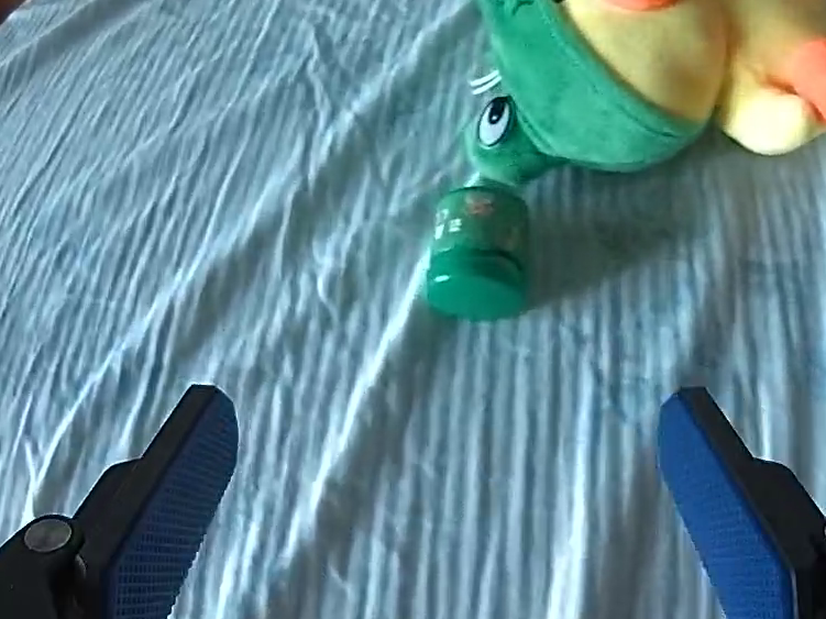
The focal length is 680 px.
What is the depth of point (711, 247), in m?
0.281
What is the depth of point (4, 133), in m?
0.377
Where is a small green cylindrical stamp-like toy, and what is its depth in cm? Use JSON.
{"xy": [476, 254], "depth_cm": 25.2}
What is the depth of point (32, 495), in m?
0.247
